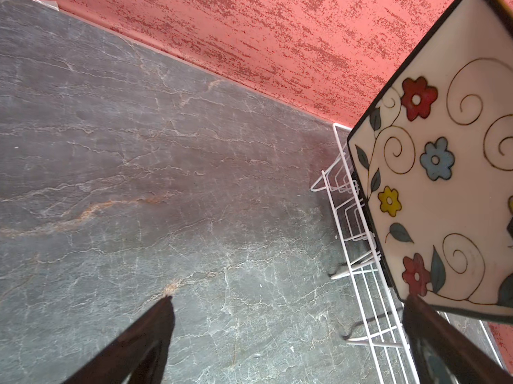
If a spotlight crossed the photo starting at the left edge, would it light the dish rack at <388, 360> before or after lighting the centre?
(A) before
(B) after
(B)

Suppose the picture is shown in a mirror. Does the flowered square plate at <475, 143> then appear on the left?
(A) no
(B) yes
(B)

